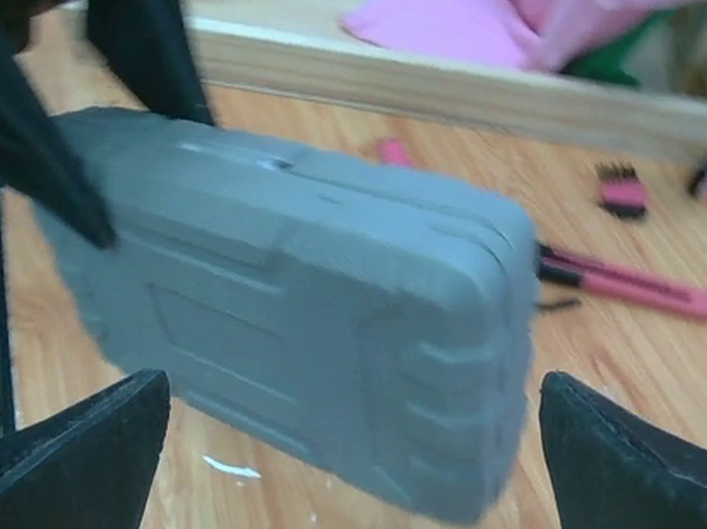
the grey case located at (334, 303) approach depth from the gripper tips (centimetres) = 3.8
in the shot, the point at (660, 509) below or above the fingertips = below
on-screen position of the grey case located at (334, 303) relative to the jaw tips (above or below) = above
